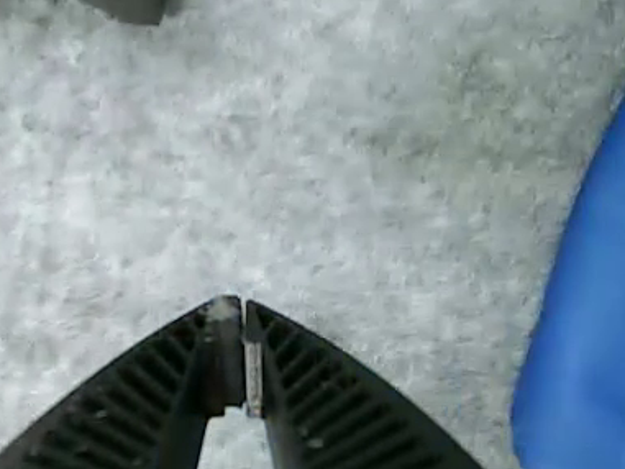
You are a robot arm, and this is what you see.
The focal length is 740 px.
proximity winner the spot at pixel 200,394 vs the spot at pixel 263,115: the spot at pixel 200,394
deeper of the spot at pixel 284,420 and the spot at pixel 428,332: the spot at pixel 428,332
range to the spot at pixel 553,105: 17 cm
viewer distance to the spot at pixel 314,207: 17 cm
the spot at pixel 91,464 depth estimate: 9 cm
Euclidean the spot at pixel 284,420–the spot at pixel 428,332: 9 cm
